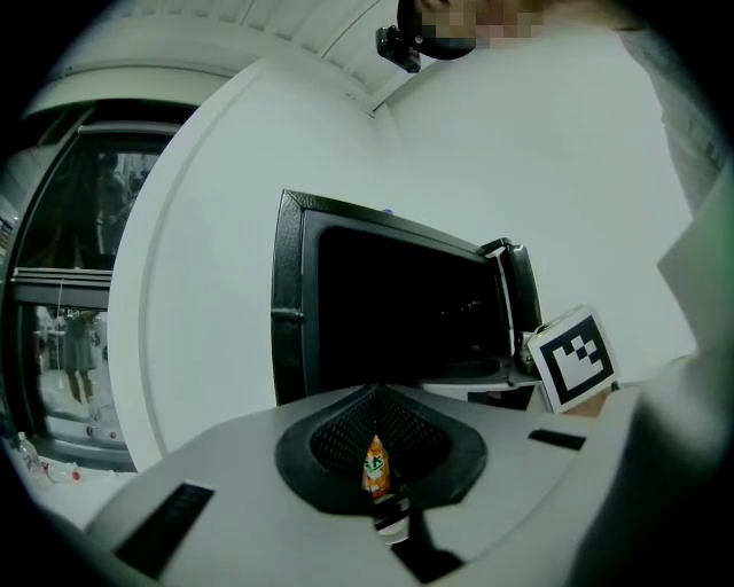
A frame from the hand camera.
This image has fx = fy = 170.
Of the spot at (303, 150) and the spot at (211, 278), the one with the larger depth is the spot at (303, 150).
Of the spot at (500, 248) and the spot at (236, 200), the one with the larger depth is the spot at (236, 200).
Of the spot at (432, 240) and the spot at (333, 138), the one with the larger depth is the spot at (333, 138).
The estimated distance from the spot at (236, 200) to the spot at (333, 138) is 65.0 centimeters.
In camera coordinates, the spot at (391, 422) has a depth of 8.4 centimeters.
